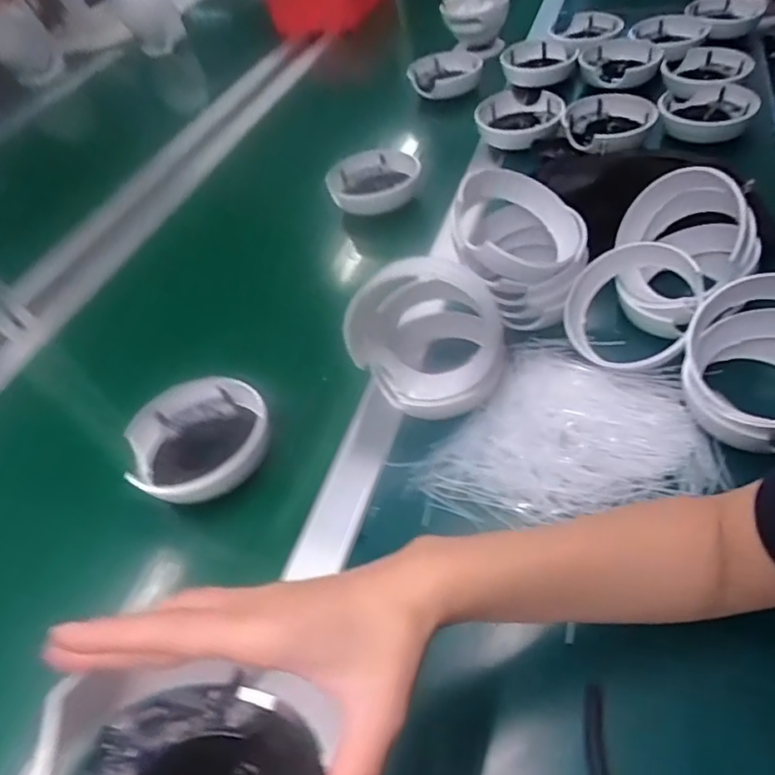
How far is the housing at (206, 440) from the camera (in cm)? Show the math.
Edge pixels: (124, 436), (270, 436)
Physical span ≈ 12.9 cm
Span in the image = 270 - 124 = 146 px
Focal length ≈ 580 px
Depth = focal length · physical span / span in the image = 580 · 12.9 / 146 = 51.2 cm
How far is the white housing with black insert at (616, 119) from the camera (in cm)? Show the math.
Edge pixels: (562, 120), (657, 120)
Physical span ≈ 12.6 cm
Span in the image = 657 - 562 = 95 px
Depth = focal length · physical span / span in the image = 580 · 12.6 / 95 = 76.9 cm
